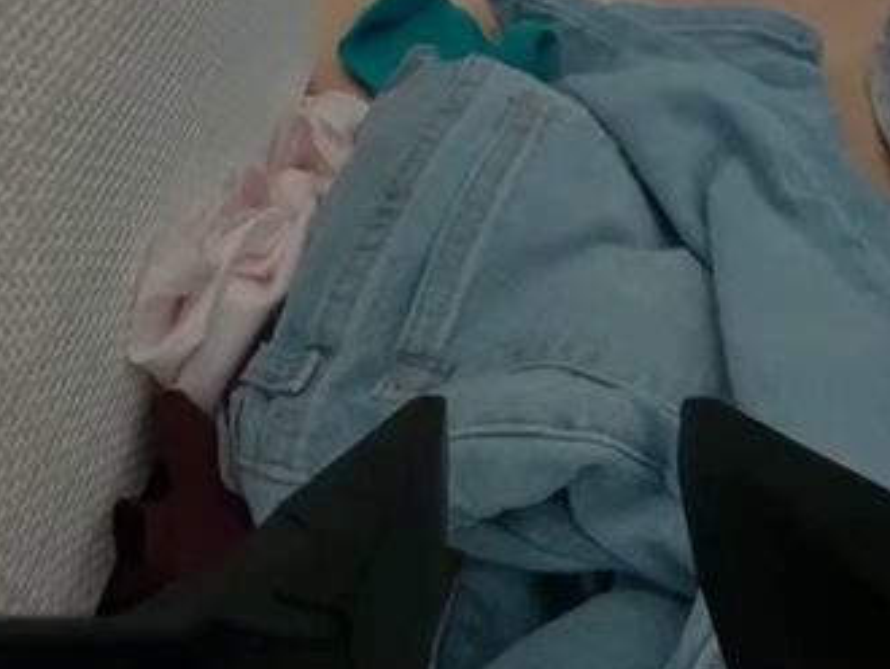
the denim seen at (702, 308) left-right relation to gripper: Right
axial distance tip to the denim seen at (702, 308): 5.6 in
